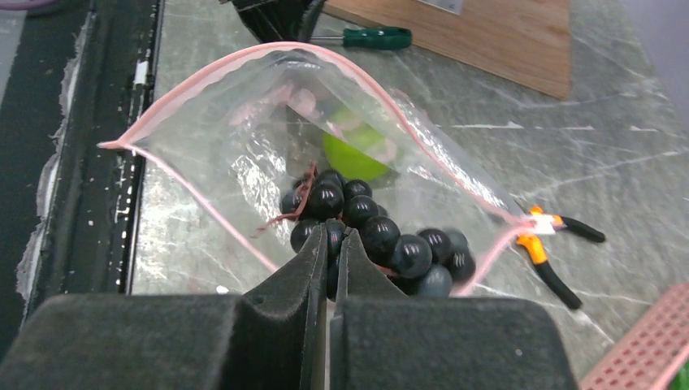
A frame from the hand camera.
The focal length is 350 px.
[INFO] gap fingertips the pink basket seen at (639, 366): 32.7 centimetres.
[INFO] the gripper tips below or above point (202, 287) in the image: Above.
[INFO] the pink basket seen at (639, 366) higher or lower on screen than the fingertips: Lower.
